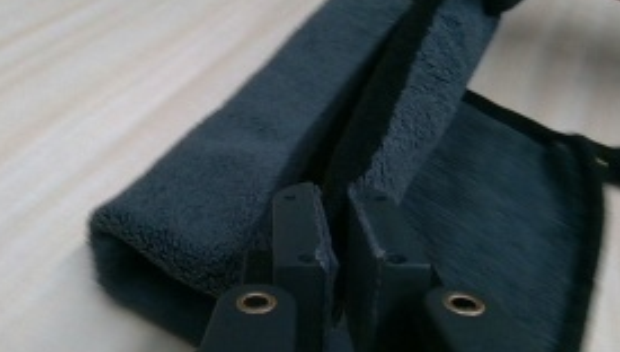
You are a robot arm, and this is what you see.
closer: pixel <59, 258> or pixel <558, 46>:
Pixel <59, 258>.
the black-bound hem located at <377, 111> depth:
16.3 cm.
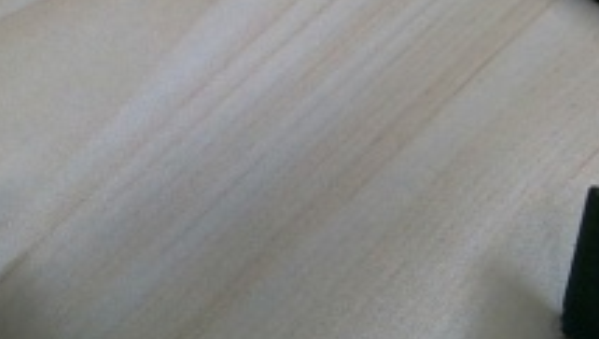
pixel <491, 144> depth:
11.7 cm.
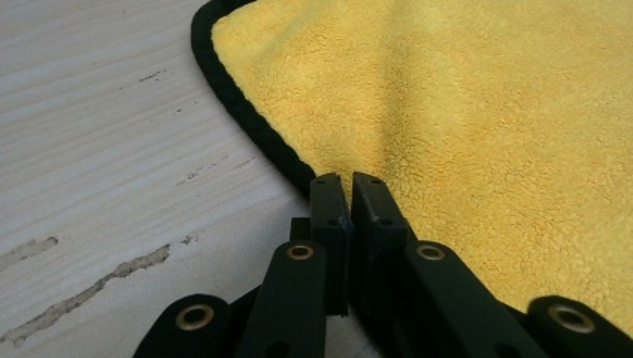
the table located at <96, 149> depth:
12.6 cm.
